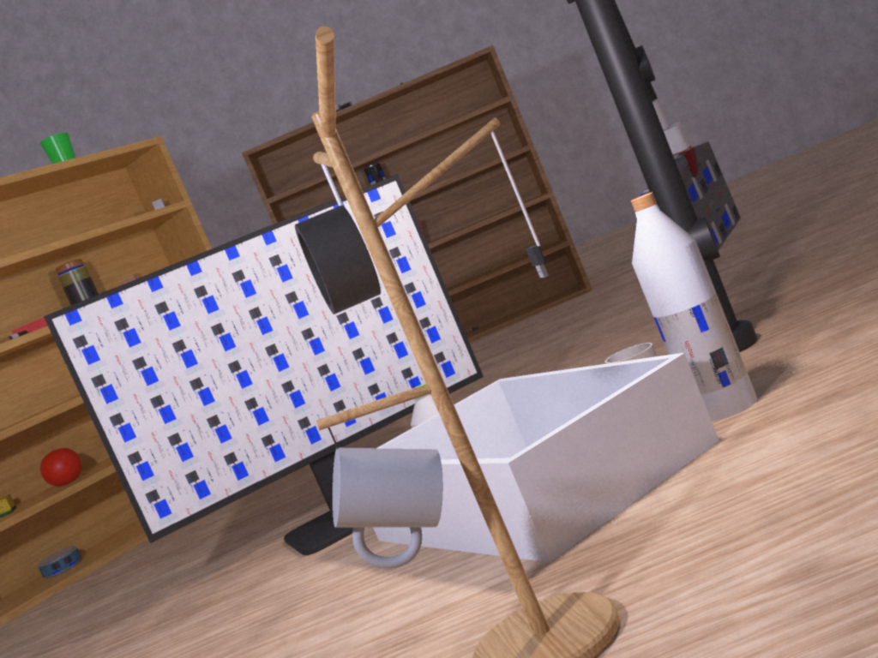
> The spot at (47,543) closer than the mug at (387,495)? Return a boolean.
false
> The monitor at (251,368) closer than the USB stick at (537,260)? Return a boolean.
false
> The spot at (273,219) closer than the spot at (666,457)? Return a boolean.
false
